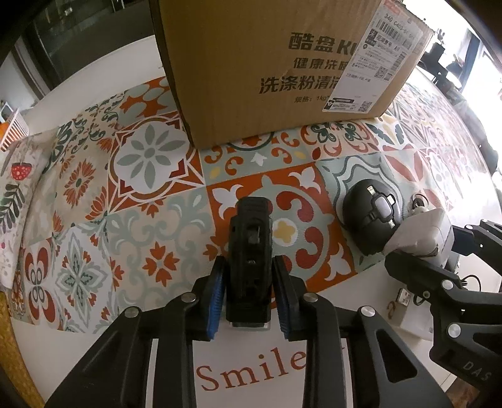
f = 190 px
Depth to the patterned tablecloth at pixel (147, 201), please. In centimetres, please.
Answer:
approximately 14.0 cm
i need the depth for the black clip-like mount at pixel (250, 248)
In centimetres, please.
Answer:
approximately 8.7 cm
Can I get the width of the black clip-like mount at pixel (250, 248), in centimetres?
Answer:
approximately 2.5 cm
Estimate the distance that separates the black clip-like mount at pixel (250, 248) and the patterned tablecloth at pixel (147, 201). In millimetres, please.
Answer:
approximately 101 mm
